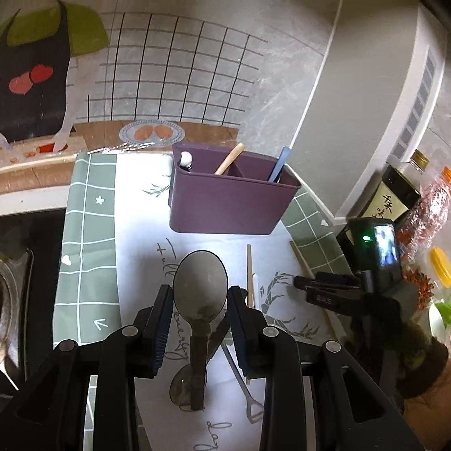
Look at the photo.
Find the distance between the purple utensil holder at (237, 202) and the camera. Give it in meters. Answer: Estimated at 0.289 meters.
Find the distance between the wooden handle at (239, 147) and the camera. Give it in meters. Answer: Estimated at 0.301 meters.
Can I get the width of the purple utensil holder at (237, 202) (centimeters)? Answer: Probably around 12.2 centimeters.
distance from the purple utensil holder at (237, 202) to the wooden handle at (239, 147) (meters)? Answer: Somewhere around 0.089 meters.
